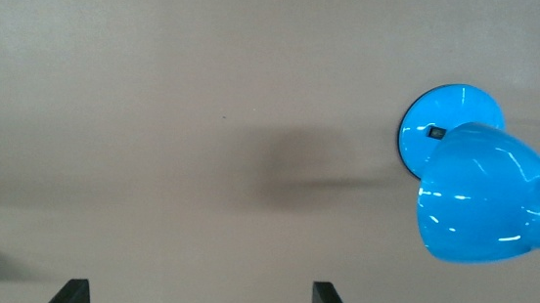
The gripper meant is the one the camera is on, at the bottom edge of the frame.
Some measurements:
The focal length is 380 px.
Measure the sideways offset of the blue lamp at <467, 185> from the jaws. 19.1 centimeters right.
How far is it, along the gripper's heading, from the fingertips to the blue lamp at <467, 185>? Around 12.1 centimeters.
